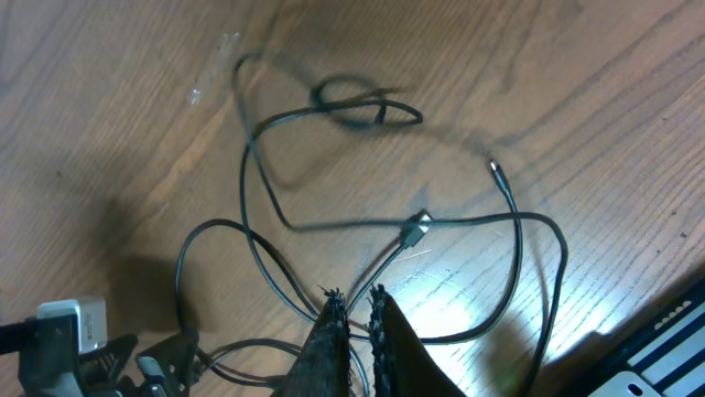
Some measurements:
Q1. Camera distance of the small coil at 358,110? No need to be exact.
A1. 32 centimetres

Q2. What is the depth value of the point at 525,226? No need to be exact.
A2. 30 centimetres

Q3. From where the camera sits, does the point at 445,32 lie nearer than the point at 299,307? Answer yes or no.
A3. yes

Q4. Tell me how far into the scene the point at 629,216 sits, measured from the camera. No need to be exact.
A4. 28 centimetres

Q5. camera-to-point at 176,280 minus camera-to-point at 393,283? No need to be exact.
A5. 5 centimetres

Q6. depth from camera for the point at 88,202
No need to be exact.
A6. 39 centimetres

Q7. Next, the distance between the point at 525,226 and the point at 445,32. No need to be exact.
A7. 18 centimetres

